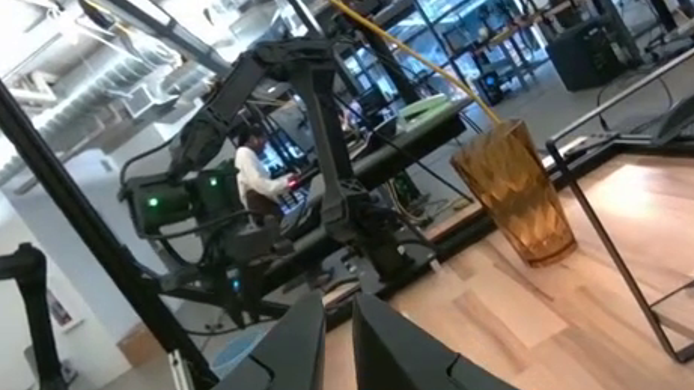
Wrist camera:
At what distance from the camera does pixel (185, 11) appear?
Around 4.29 m.
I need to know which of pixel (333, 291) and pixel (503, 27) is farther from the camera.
Pixel (503, 27).
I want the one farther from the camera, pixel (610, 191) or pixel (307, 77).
Pixel (307, 77).
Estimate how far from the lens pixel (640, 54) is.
Around 4.30 m.
